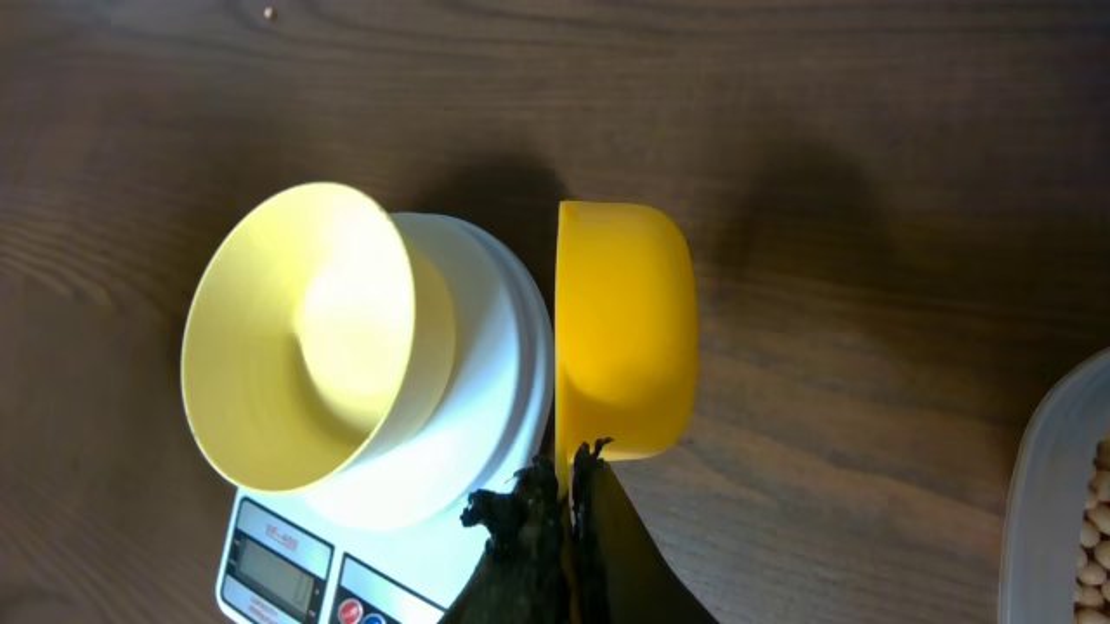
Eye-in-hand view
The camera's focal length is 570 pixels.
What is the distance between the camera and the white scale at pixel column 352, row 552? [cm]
25.2 cm
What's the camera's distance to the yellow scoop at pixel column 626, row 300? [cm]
12.2 cm
